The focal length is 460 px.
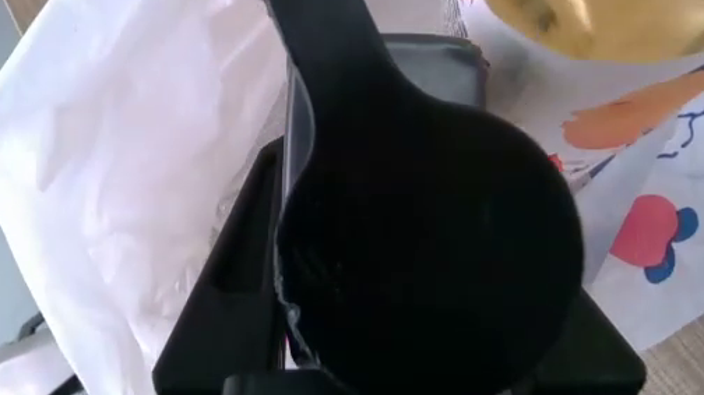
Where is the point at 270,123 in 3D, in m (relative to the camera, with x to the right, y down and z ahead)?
(-0.035, -0.032, 0.194)

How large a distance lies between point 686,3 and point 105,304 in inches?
5.92

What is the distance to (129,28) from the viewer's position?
12.6 centimetres

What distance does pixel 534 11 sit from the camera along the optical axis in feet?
0.254

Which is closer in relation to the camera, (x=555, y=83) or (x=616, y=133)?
(x=555, y=83)

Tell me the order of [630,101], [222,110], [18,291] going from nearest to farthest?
[630,101]
[222,110]
[18,291]

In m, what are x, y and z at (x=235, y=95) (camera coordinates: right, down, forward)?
(-0.042, -0.037, 0.163)

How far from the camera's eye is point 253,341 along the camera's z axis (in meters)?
0.074

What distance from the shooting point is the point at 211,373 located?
0.229 feet

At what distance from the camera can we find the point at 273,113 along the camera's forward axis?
19.4 cm

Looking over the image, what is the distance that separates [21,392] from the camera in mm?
672

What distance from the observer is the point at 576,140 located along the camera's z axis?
4.46 inches

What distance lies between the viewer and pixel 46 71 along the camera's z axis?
118 mm

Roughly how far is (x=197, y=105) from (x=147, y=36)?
0.026 metres

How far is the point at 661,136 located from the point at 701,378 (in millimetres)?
91

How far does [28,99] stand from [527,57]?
0.408 ft

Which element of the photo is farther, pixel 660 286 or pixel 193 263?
pixel 193 263

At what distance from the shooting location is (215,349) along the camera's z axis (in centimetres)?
7.2

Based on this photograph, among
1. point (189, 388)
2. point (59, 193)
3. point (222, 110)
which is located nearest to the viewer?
point (189, 388)

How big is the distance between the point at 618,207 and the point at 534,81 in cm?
8.9

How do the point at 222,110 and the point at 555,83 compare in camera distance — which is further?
the point at 222,110

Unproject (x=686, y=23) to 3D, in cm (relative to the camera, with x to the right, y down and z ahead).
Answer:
(5.1, -2.7, 7.1)
